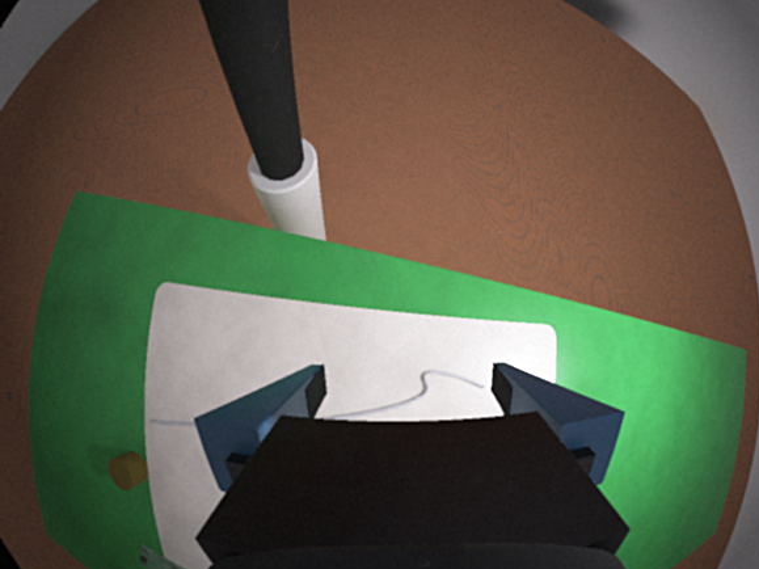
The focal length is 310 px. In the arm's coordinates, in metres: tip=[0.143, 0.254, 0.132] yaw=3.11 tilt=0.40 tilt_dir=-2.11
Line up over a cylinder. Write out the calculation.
Cylinder: pixel (133, 467)
Where the gripper would land: (374, 366)
Error right in the image ≈ -0.299 m
Error up in the image ≈ -0.144 m
Image right, in the arm's axes = (cos(yaw), sin(yaw)) = (cos(3.11), sin(3.11)) = (-1.000, 0.032)
Image up, in the arm's axes = (-sin(yaw), cos(yaw)) = (-0.032, -1.000)
Move = error right · image right + error up · image up = -0.299 · (-1.000, 0.032) + (-0.144) · (-0.032, -1.000) = (0.304, 0.134) m
Goal = tip + move = (0.143, 0.254) + (0.304, 0.134) = (0.447, 0.388) m
Distance to move = √(0.304² + 0.134²) = 0.332 m
Lined up already (within 0.02 m)? 0.332 ≥ 0.02, so no
